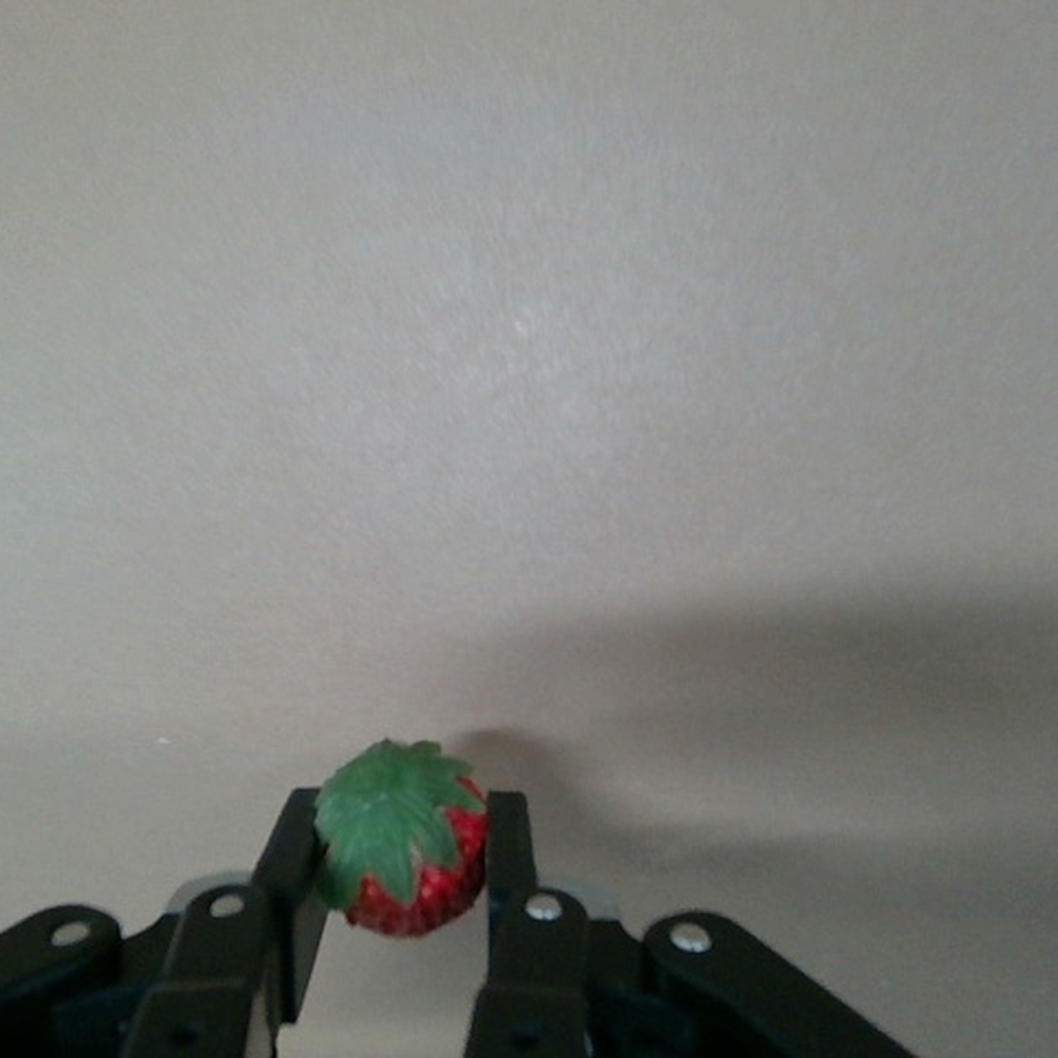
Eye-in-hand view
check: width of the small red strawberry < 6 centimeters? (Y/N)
Y

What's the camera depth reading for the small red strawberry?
Around 13.5 centimeters.

